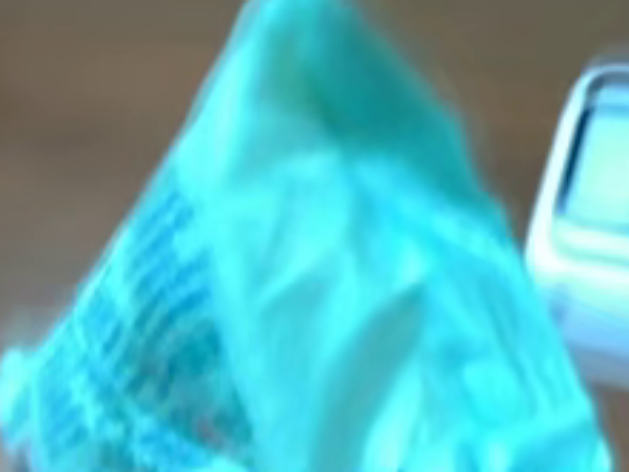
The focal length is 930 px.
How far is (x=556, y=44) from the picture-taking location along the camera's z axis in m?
0.557

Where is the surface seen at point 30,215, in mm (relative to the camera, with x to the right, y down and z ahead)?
(-177, -12, 617)

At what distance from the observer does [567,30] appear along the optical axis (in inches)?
21.47

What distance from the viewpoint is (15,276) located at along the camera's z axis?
579mm

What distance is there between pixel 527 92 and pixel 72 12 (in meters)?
0.367

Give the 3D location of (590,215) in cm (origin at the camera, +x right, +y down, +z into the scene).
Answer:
(12.8, -0.9, 41.6)

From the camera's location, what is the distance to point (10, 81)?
73.1cm

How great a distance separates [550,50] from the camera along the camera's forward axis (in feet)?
1.847

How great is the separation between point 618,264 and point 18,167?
1.381 feet

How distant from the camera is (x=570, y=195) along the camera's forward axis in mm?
424

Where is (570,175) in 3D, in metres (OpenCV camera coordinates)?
(0.122, -0.028, 0.428)

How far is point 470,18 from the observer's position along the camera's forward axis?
573mm

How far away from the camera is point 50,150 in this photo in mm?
659

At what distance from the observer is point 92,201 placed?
61.2cm
